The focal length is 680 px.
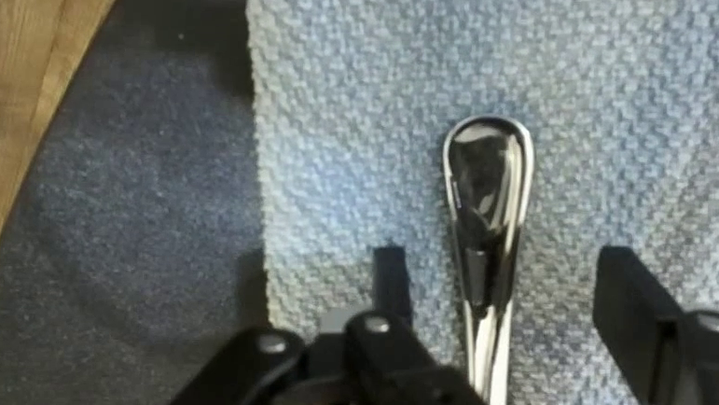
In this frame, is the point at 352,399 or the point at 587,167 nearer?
the point at 352,399

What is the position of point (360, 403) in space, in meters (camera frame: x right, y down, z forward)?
(0.000, 0.035, 0.117)

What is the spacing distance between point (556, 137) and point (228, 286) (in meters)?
0.096

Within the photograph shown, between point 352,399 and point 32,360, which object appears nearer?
point 352,399

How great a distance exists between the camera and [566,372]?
0.181 m

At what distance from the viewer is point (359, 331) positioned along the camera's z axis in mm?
122

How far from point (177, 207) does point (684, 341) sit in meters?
0.128

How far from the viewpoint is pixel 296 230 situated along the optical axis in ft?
0.578

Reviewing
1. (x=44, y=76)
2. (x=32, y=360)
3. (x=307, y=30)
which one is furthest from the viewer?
(x=44, y=76)

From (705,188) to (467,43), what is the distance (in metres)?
0.072

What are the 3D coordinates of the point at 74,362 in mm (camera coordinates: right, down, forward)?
(-80, 45, 193)

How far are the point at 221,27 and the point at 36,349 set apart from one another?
0.338ft

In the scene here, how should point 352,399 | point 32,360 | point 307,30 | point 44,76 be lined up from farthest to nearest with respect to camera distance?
point 44,76
point 32,360
point 307,30
point 352,399

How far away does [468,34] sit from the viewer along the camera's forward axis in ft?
0.564

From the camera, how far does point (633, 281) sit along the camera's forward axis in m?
0.143

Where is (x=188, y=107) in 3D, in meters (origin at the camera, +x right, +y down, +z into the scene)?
(-0.045, -0.025, 0.184)

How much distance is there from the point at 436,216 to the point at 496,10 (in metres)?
0.053

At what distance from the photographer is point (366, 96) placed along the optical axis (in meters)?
0.174

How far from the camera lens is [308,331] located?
0.179 m

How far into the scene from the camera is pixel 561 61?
17.2 centimetres

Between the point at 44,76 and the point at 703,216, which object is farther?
the point at 44,76

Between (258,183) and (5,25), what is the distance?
0.965m

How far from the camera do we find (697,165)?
174mm
